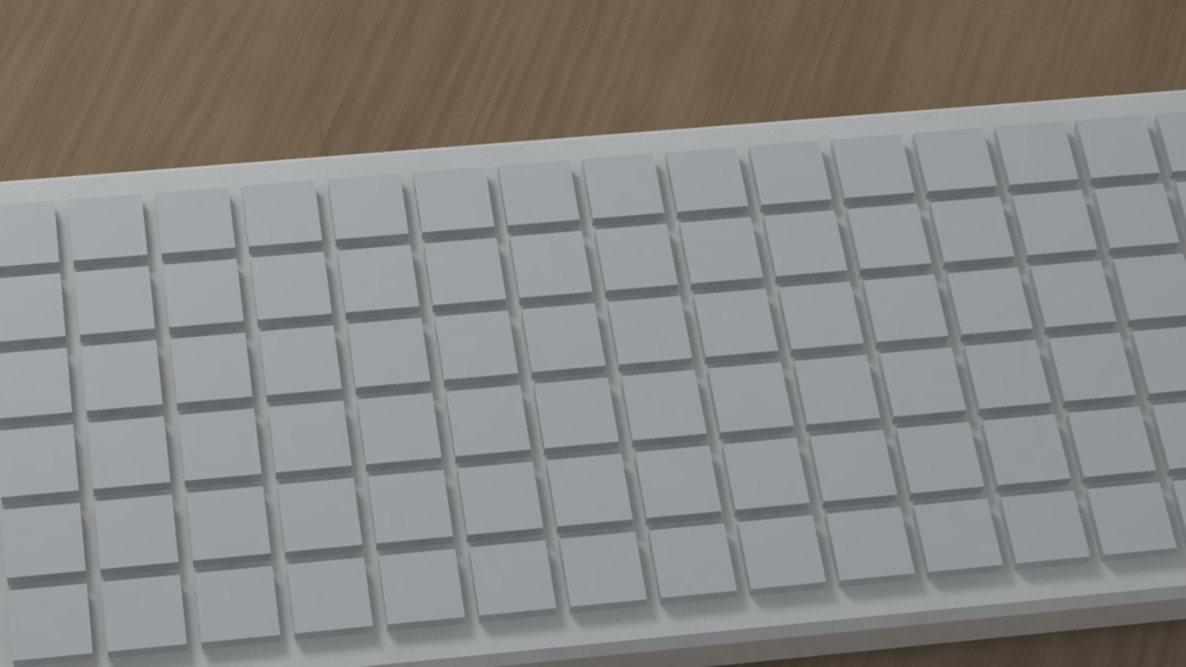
The range from the camera to the keyboard at pixel (x=602, y=395) is 76.2 centimetres.
The range from the camera to the spot at (x=701, y=537) is 74.6 centimetres.
The range from the camera to the spot at (x=146, y=609) is 72.7 centimetres.
The range from the camera to the spot at (x=667, y=290) is 78.0 centimetres.
The range from the camera to the spot at (x=1141, y=559) is 75.5 centimetres.
The range from the camera to the spot at (x=717, y=512) is 75.0 centimetres.
From the viewpoint of this photo, the spot at (x=898, y=410) is 76.6 centimetres away.
Judging by eye, the spot at (x=932, y=310) is 78.0 centimetres from the camera.
